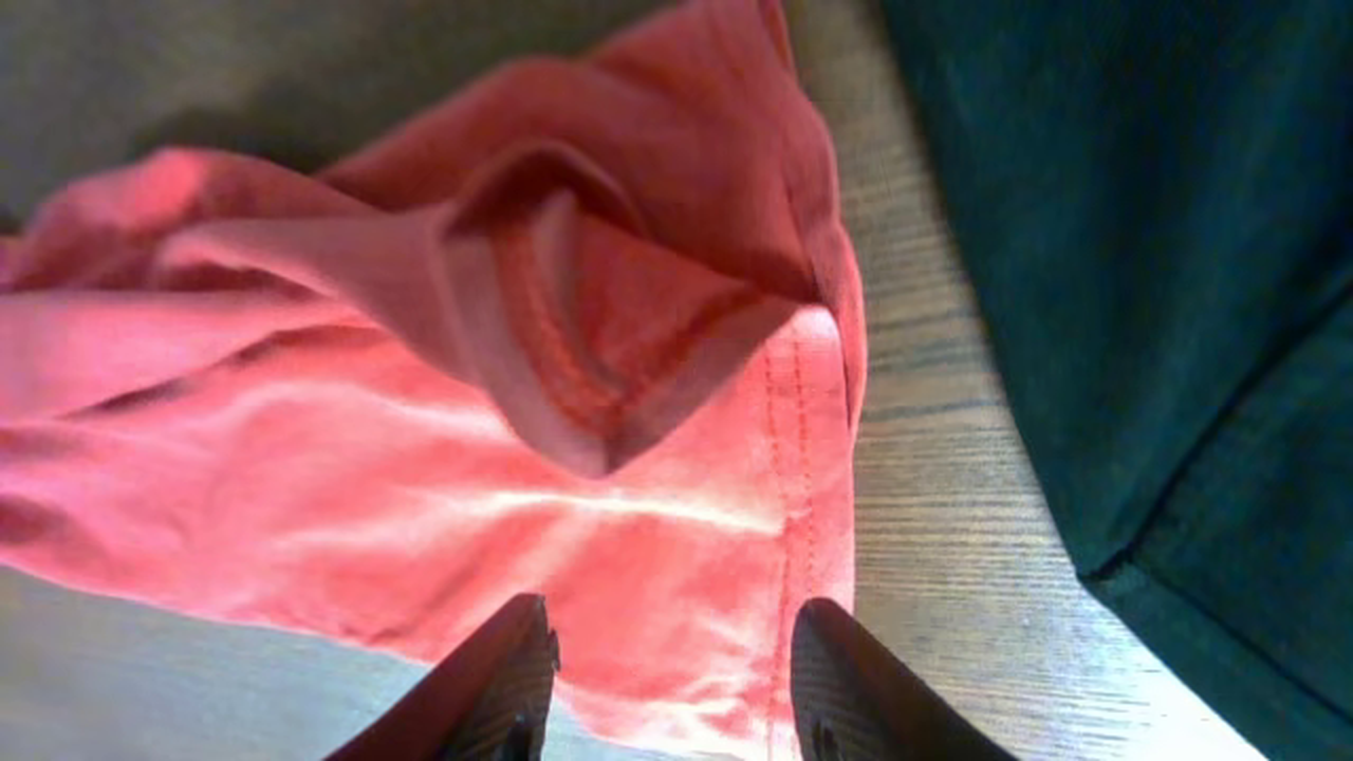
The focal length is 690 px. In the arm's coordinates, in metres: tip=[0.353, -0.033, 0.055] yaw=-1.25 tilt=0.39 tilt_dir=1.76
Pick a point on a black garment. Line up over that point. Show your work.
Black garment: at (1138, 119)
Spot straight below the gripper: (774, 452)
Error right in the image: about 0.051 m
Error up in the image: about 0.066 m
Image right, in the arm's axes = (cos(yaw), sin(yaw)) = (cos(-1.25), sin(-1.25)) = (0.315, -0.949)
Image up, in the arm's axes = (-sin(yaw), cos(yaw)) = (0.949, 0.315)
Move = error right * image right + error up * image up = 0.051 * (0.315, -0.949) + 0.066 * (0.949, 0.315) = (0.079, -0.028) m
Goal = tip + move = (0.353, -0.033) + (0.079, -0.028) = (0.432, -0.061) m
Distance to move = sqrt(0.079^2 + (-0.028)^2) = 0.084 m
Lined up before the move (within 0.02 m)? 0.084 >= 0.02, so no
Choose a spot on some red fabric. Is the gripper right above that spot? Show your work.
Red fabric: at (415, 383)
Spot straight below the gripper: (774, 452)
Error right in the image: about -0.090 m
Error up in the image: about 0.002 m
Image right, in the arm's axes = (cos(yaw), sin(yaw)) = (cos(-1.25), sin(-1.25)) = (0.315, -0.949)
Image up, in the arm's axes = (-sin(yaw), cos(yaw)) = (0.949, 0.315)
Move = error right * image right + error up * image up = -0.090 * (0.315, -0.949) + 0.002 * (0.949, 0.315) = (-0.026, 0.086) m
Goal = tip + move = (0.353, -0.033) + (-0.026, 0.086) = (0.327, 0.053) m
Distance to move = sqrt((-0.026)^2 + 0.086^2) = 0.090 m
Lined up (within 0.02 m)? 0.090 >= 0.02, so no
